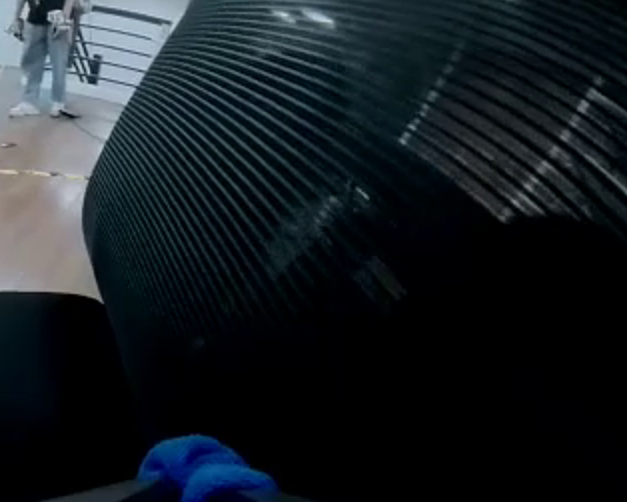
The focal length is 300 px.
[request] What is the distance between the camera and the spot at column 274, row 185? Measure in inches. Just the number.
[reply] 5.0
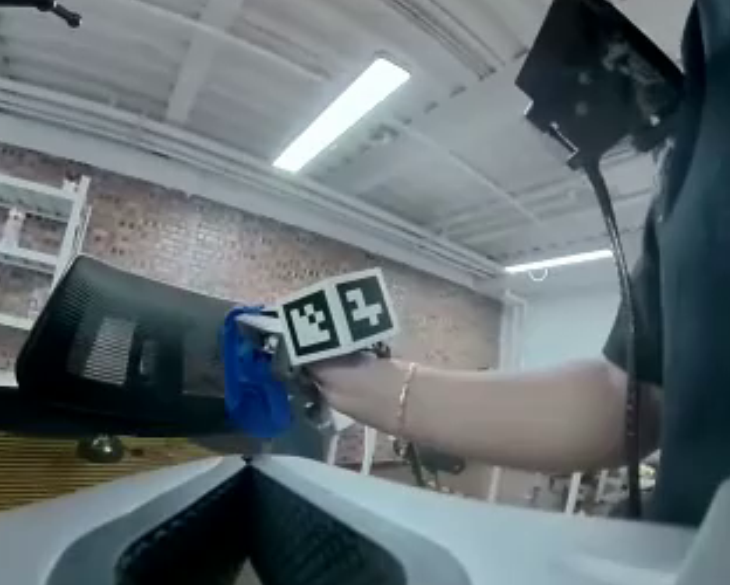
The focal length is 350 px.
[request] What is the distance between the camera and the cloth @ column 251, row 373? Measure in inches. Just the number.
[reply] 15.8
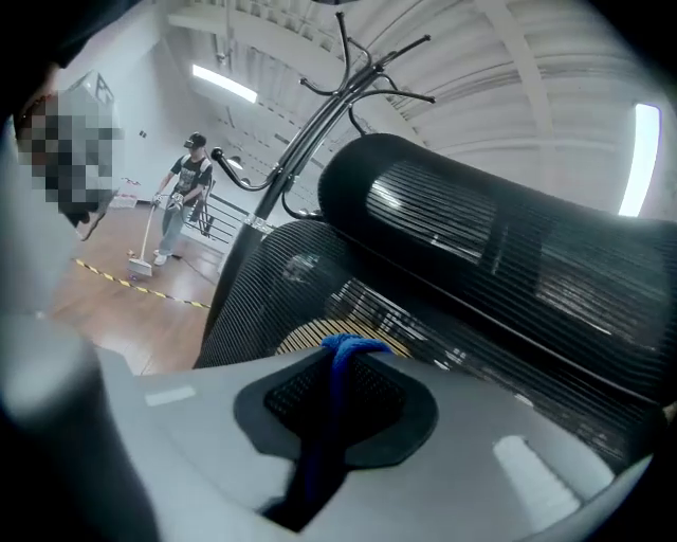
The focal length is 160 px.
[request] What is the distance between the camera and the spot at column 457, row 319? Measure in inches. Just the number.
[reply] 3.6
